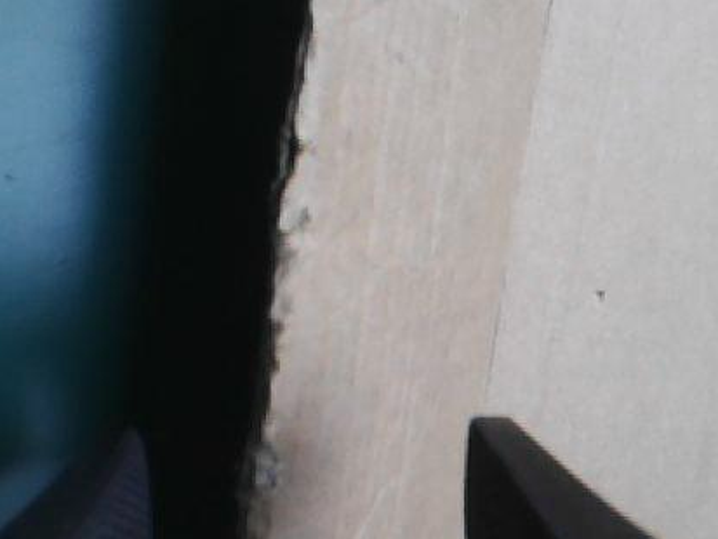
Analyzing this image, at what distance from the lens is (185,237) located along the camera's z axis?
14.2 cm

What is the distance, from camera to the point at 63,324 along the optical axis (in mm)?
131

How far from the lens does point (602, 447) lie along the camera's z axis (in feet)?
0.80

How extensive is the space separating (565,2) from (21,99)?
0.429 feet

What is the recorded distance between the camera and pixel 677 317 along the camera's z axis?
10.22 inches

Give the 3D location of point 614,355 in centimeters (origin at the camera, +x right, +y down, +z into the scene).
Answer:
(6.9, 2.3, 24.1)

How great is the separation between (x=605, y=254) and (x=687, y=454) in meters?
0.09

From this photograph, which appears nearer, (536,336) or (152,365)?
(152,365)

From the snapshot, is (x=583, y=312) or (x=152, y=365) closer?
(x=152, y=365)

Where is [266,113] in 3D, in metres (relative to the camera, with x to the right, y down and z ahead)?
(-0.016, -0.027, 0.149)

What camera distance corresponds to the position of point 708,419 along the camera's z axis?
11.18 inches

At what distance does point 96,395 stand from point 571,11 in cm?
13.9

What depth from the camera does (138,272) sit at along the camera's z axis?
13.8 cm

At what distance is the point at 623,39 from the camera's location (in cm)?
21.9

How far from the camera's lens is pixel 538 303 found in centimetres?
21.5

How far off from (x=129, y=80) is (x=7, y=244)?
3.1cm

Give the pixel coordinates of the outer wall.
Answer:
(409,233)

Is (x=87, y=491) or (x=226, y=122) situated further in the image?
(x=226, y=122)
